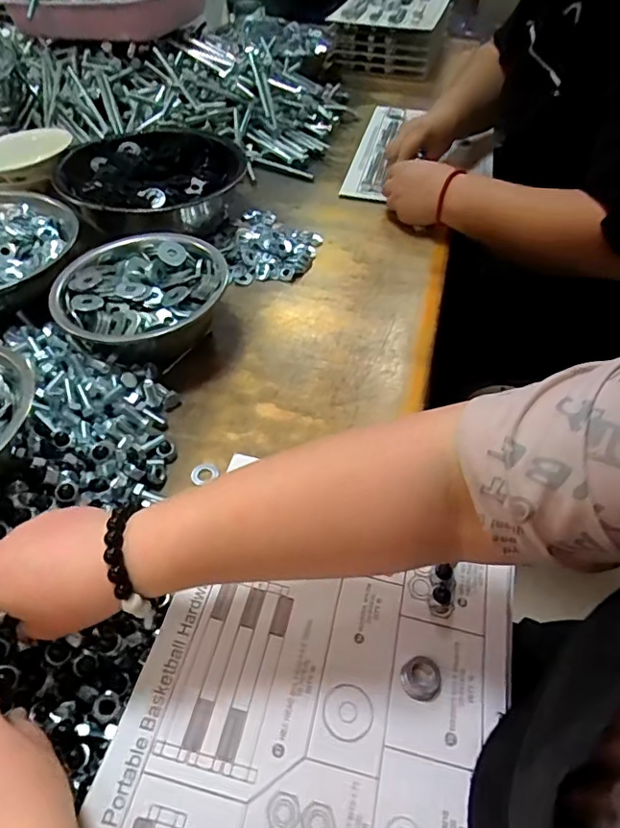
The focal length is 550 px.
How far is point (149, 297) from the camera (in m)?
0.537
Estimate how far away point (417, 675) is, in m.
0.339
